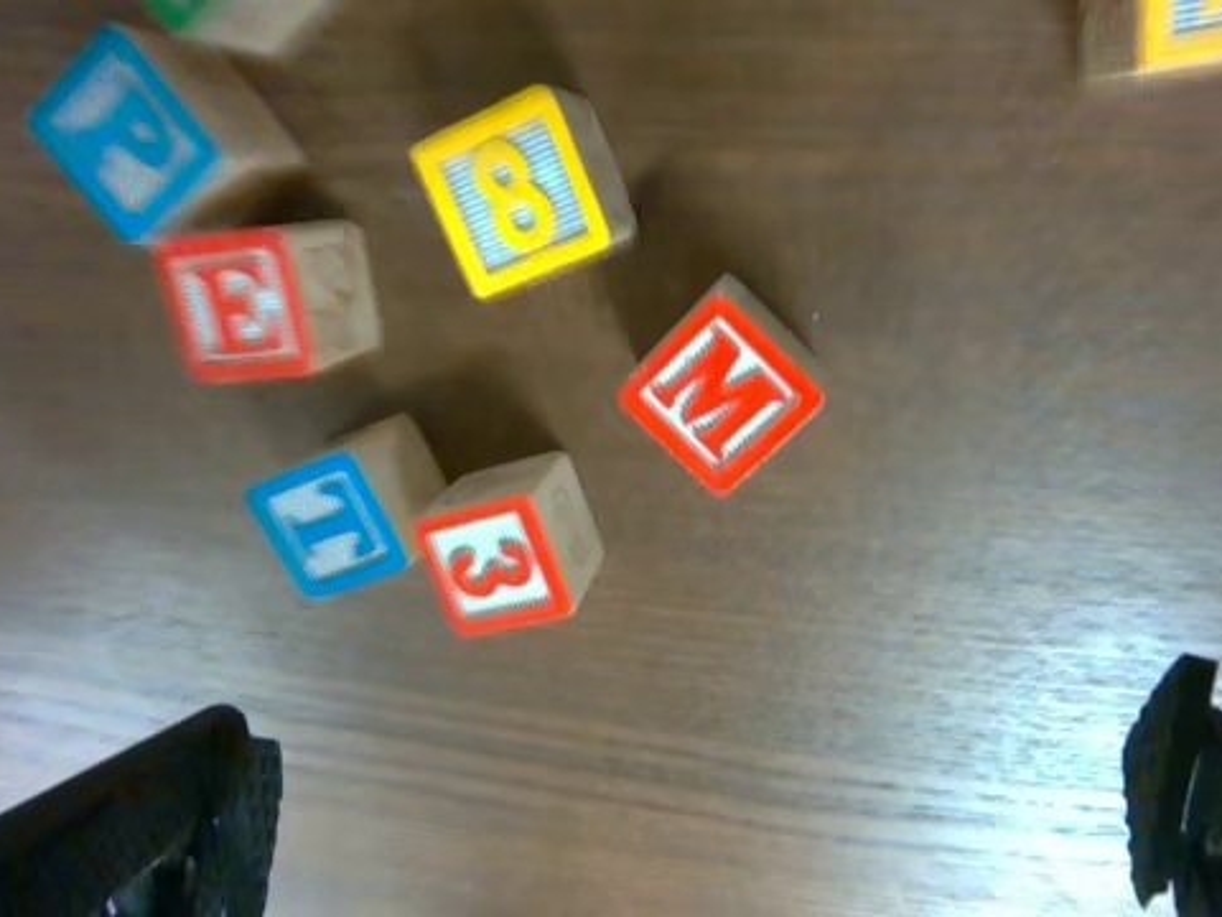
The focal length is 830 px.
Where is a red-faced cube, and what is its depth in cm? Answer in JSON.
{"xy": [724, 390], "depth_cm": 16.2}
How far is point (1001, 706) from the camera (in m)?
0.21
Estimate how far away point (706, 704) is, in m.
0.22
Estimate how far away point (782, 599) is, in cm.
20.9
